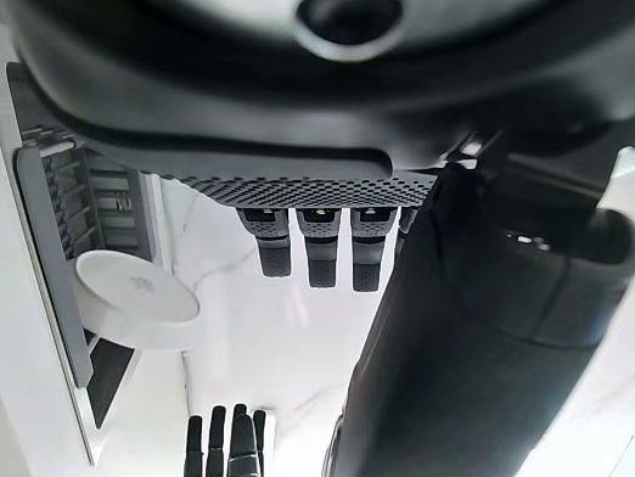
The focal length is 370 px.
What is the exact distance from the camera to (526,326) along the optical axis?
2.28 inches

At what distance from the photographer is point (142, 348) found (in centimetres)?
41.7

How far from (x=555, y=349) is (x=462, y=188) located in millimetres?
32

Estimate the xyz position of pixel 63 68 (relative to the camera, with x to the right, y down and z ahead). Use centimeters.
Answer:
(-3.7, -2.5, 6.0)

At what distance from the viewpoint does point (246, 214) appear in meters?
0.154

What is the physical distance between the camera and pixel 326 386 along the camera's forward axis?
0.994 meters

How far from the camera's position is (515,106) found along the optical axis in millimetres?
52

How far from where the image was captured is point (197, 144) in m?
0.068

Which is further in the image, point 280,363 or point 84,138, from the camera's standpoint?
point 280,363

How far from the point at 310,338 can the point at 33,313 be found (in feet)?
2.311

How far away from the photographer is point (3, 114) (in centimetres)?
26.0

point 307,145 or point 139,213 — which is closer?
point 307,145

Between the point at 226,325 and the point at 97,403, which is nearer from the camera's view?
the point at 97,403

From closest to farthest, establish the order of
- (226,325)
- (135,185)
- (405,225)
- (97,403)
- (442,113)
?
(442,113), (405,225), (97,403), (135,185), (226,325)

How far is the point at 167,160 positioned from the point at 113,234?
595 mm

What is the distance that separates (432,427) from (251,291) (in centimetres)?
80.2

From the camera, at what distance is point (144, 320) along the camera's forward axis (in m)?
0.417

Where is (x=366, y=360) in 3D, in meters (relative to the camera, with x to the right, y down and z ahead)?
(0.011, 0.027, 0.079)

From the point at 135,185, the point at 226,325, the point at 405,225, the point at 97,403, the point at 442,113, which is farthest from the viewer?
the point at 226,325

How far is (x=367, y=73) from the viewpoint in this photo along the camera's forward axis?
0.177 feet

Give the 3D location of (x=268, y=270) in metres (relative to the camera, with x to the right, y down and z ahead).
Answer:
(-0.025, 0.017, 0.191)

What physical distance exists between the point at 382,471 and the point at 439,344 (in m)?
0.034
